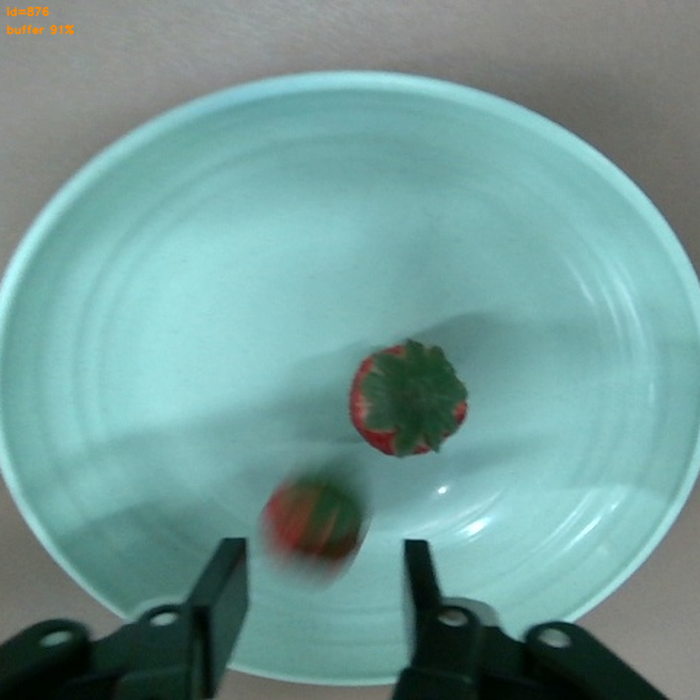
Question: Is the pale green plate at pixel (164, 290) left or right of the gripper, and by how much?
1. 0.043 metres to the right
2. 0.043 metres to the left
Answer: 2.

